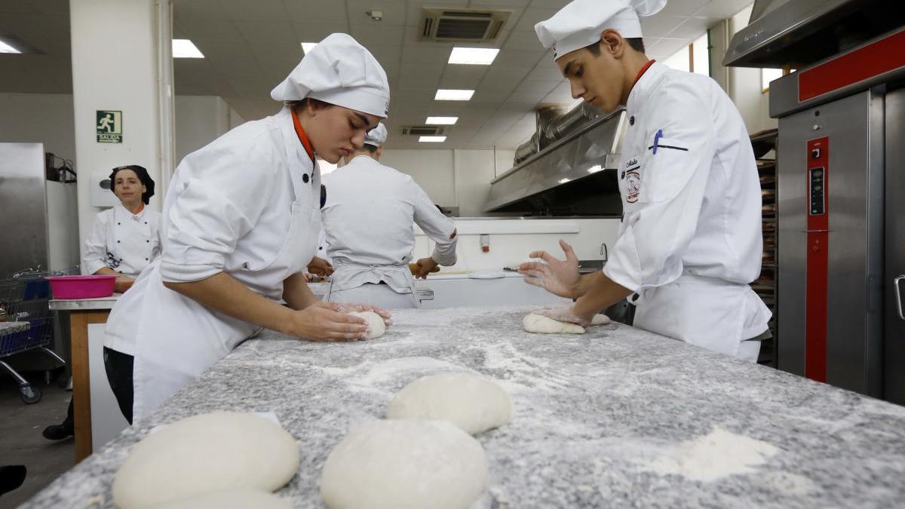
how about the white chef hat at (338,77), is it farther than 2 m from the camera no
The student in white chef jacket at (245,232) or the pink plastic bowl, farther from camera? the pink plastic bowl
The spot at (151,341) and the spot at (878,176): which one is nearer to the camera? the spot at (151,341)
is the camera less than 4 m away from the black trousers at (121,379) yes
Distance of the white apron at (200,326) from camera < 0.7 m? no
